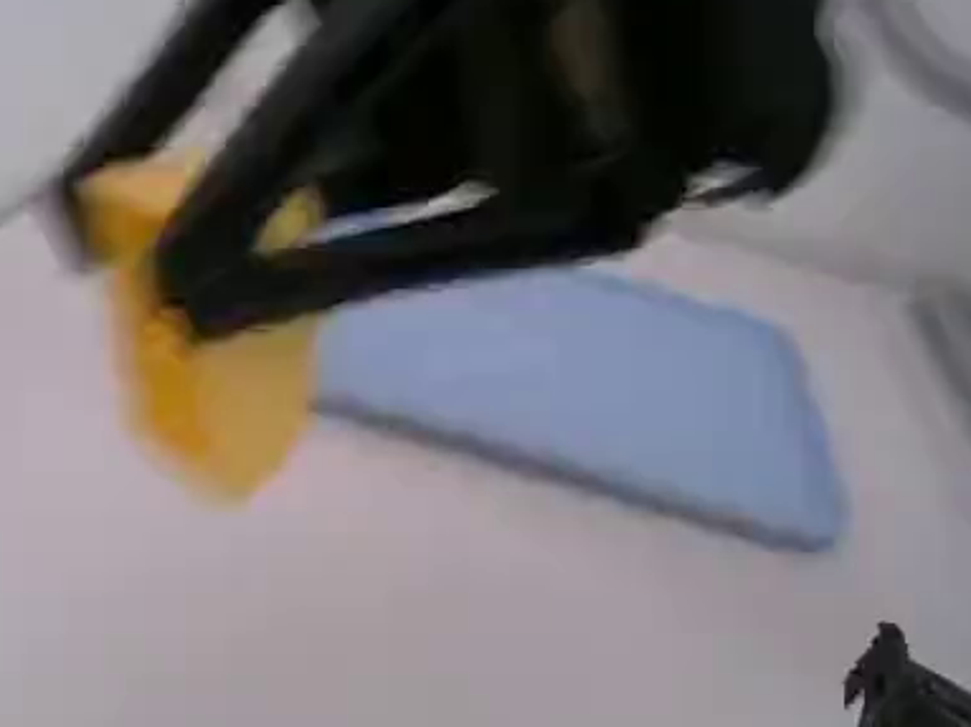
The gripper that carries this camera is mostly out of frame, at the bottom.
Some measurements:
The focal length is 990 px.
> the depth at the yellow block @ (226, 401) (inches)? Answer in JSON.
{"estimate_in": 6.5}
> does the gripper need to shift left to line up with the yellow block @ (226, 401)
Answer in JSON.
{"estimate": true}
